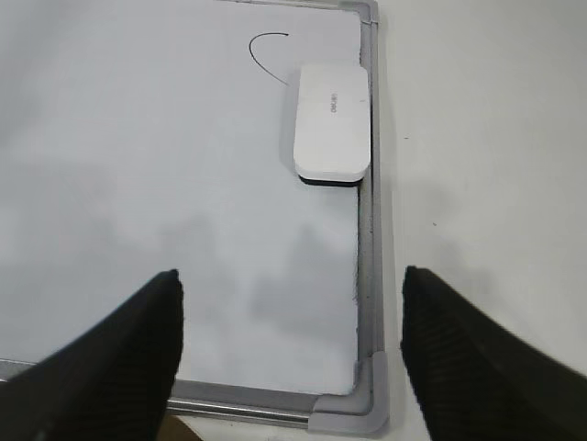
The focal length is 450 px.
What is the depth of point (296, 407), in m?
0.268
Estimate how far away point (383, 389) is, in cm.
27.3
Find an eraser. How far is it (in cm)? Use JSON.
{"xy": [332, 119], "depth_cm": 37.3}
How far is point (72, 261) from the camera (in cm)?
32.0
